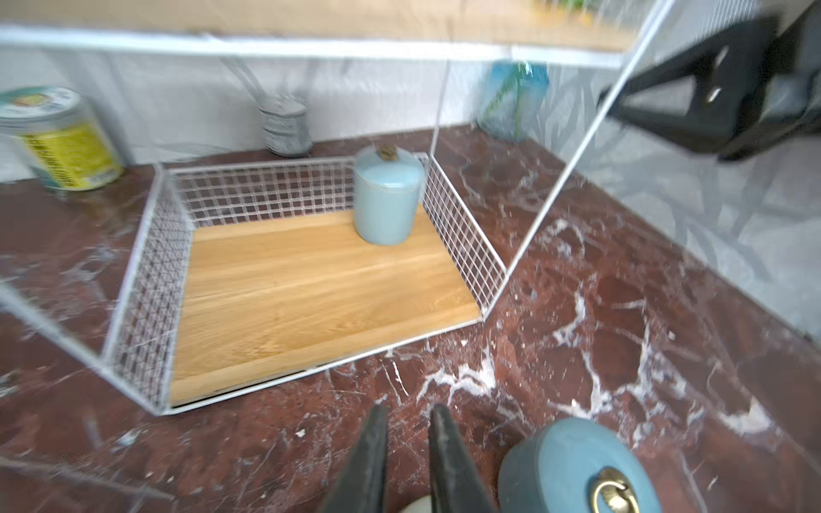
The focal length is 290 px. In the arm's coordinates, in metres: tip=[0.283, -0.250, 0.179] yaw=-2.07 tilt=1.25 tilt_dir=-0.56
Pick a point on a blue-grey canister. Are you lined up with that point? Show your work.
Blue-grey canister: at (577, 470)
Going straight down, the gripper lands at: (371, 496)
Gap right in the image ~ 0.116 m
Gap up in the image ~ 0.003 m
Image right, in the arm's axes = (cos(yaw), sin(yaw)) = (cos(-2.07), sin(-2.07)) = (-0.479, -0.878)
Image up, in the arm's axes = (-sin(yaw), cos(yaw)) = (0.878, -0.479)
Move = gap right * image right + gap up * image up = 0.116 * (-0.479, -0.878) + 0.003 * (0.878, -0.479) = (-0.053, -0.103) m
Goal = tip + move = (0.283, -0.250) + (-0.053, -0.103) = (0.230, -0.353) m
Length of the move = sqrt((-0.053)**2 + (-0.103)**2) = 0.116 m
Lined up (within 0.02 m)? 0.116 >= 0.02, so no
